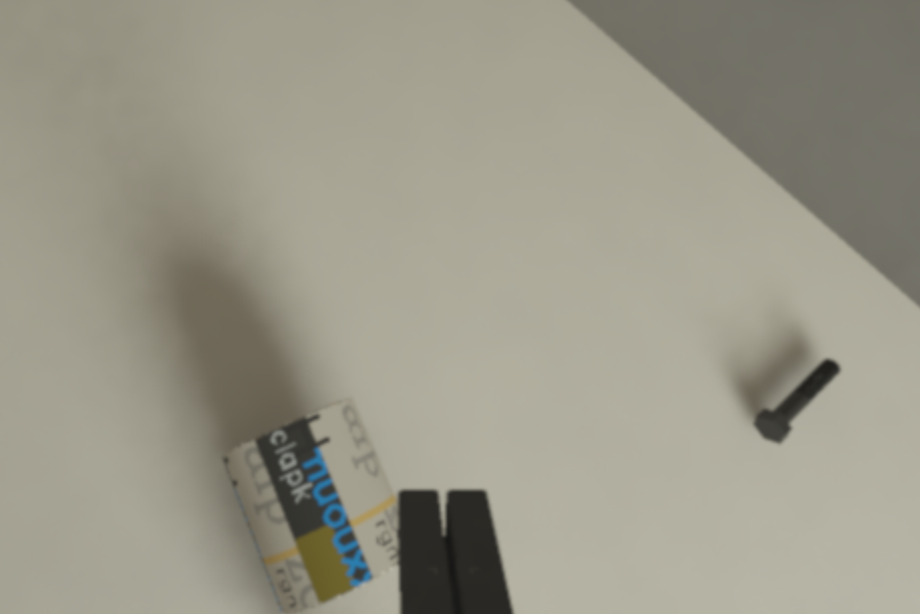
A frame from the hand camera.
After going 53 mm forward, am I still short of the battery?
Answer: no
Does the battery appear on the left or right relative to the tool tip?
Answer: left
What is the lateral distance, with direction, from the gripper tips to the bolt in millimetres? Count right as positive.
Answer: 119
how much to nudge the hand left or right for the spot at pixel (802, 550)
Report lengths in millimetres. Count right as positive.
Answer: 115
Is the spot at pixel (252, 33) on the left or right of the gripper as seen in the photo?
Answer: left
Along the direction of approach, how far does the spot at pixel (802, 550) lie ahead of the tips in millimetres?
Answer: 88
how far is the battery off the gripper line vertically in the hand cam
Report lengths in millimetres. Count up as positive.
Answer: -35
How far away along the pointing direction is the bolt from the gripper fingertips in millimetres?
Answer: 109
